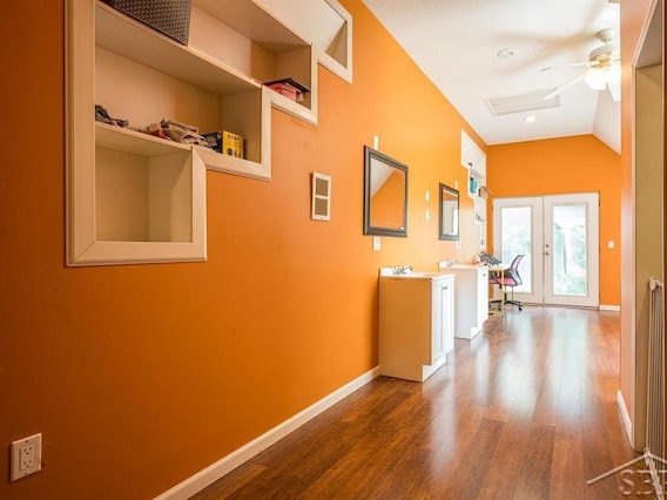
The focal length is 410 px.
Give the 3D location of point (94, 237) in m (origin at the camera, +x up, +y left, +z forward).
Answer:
(0.04, 0.84, 1.47)

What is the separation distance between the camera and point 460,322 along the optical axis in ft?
15.7

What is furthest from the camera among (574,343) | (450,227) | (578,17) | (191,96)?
(450,227)

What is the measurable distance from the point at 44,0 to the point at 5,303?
969mm

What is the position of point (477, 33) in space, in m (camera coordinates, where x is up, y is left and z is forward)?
(1.93, -1.28, 3.57)

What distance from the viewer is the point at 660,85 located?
2053mm

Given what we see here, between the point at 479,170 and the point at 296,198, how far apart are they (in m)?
5.80

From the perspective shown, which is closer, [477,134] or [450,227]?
[450,227]

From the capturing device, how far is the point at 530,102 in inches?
215

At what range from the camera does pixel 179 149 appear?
5.87 ft

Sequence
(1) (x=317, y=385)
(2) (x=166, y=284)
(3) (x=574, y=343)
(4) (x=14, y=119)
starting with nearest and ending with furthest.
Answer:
(4) (x=14, y=119)
(2) (x=166, y=284)
(1) (x=317, y=385)
(3) (x=574, y=343)

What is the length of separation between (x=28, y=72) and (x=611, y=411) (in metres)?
3.51

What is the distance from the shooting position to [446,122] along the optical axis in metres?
5.33

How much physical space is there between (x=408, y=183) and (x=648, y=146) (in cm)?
217

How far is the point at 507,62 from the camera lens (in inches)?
164

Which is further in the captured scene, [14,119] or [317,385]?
[317,385]

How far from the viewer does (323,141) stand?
275 centimetres

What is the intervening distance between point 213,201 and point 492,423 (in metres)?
2.12

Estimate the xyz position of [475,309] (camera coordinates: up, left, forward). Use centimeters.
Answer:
(-70, -168, 475)

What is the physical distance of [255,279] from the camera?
221 centimetres

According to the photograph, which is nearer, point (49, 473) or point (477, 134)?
point (49, 473)

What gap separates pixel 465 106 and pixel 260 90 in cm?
426

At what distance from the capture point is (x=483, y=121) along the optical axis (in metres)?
6.36
